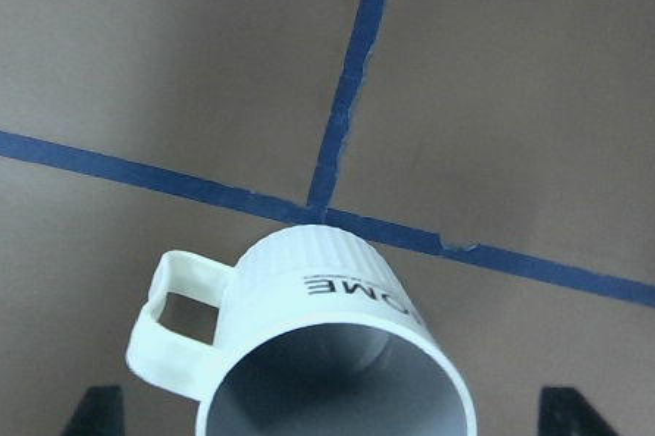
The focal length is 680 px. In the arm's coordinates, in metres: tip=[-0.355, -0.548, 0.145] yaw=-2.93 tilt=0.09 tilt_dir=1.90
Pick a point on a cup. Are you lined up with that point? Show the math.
Cup: pixel (335, 407)
Spot straight below the gripper: (310, 309)
Gap right in the image ≈ 0.013 m
Gap up in the image ≈ -0.066 m
Image right, in the arm's axes = (cos(yaw), sin(yaw)) = (cos(-2.93), sin(-2.93)) = (-0.978, -0.210)
Image up, in the arm's axes = (-sin(yaw), cos(yaw)) = (0.210, -0.978)
Move = gap right × image right + gap up × image up = 0.013 × (-0.978, -0.210) + (-0.066) × (0.210, -0.978) = (-0.027, 0.062) m
Goal = tip + move = (-0.355, -0.548) + (-0.027, 0.062) = (-0.382, -0.486) m
Length of the move = √((-0.027)² + 0.062²) = 0.068 m
Lined up (within 0.02 m)? 0.068 ≥ 0.02, so no
